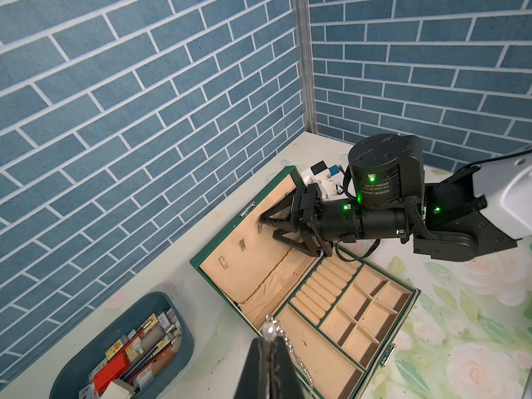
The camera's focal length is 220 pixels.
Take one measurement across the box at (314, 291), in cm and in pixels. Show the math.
Real size ≈ 30.7 cm
Edges: (237, 214), (385, 361)
Apparent size = sqrt((385 - 237)^2 + (361 - 214)^2) = 209 px
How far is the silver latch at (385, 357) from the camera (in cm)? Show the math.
Real size ≈ 4.2 cm
Edges: (381, 365), (394, 344)
Apparent size = sqrt((394 - 381)^2 + (365 - 344)^2) = 25 px
Depth = focal length * real size / apparent size = 220 * 4.2 / 25 = 37.0 cm
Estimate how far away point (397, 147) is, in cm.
21.4
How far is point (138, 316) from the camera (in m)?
0.486
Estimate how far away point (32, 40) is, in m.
0.339
